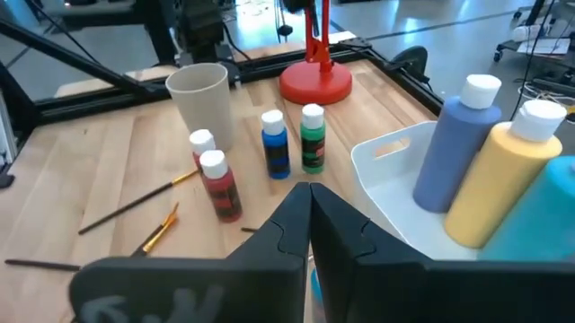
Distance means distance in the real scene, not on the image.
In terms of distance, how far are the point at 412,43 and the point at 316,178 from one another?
2839 millimetres

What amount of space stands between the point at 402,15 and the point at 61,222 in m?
3.787

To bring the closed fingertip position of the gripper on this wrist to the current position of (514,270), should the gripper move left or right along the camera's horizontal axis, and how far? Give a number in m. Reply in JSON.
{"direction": "right", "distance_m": 0.016}

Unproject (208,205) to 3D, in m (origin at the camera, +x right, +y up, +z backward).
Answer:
(-0.103, -0.057, -0.394)

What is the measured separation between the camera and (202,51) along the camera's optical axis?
589mm

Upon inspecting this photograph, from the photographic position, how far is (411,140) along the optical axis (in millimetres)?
362

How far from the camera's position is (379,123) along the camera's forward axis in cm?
49.9

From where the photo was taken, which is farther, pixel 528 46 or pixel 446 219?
pixel 528 46

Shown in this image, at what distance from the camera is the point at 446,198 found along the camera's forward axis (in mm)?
333

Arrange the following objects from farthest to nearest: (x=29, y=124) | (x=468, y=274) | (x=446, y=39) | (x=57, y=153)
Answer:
(x=446, y=39), (x=29, y=124), (x=57, y=153), (x=468, y=274)

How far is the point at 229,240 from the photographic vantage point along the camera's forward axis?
0.352 meters

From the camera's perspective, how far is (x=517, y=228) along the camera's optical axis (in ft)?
0.803

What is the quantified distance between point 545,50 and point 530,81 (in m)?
0.270

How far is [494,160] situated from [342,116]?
29.7cm

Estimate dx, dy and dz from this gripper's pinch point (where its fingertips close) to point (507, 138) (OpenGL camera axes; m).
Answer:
(0.172, 0.039, -0.128)

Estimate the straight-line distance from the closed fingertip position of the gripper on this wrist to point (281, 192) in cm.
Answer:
29.3

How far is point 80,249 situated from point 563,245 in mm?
487

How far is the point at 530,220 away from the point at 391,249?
0.245 meters

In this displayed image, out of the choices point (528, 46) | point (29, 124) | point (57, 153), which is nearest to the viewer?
point (57, 153)

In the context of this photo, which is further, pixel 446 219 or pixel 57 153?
pixel 57 153

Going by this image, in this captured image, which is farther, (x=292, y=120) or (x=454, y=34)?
(x=454, y=34)

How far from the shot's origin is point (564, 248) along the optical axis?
0.223 m

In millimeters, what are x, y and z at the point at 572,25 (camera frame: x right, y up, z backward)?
(2260, 1082, -2283)

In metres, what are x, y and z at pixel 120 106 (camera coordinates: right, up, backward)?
(-0.336, 0.117, -0.594)

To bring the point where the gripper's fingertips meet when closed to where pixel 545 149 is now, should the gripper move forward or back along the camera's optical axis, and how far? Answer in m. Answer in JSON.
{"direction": "forward", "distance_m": 0.115}

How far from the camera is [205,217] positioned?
379mm

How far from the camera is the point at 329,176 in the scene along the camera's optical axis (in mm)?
417
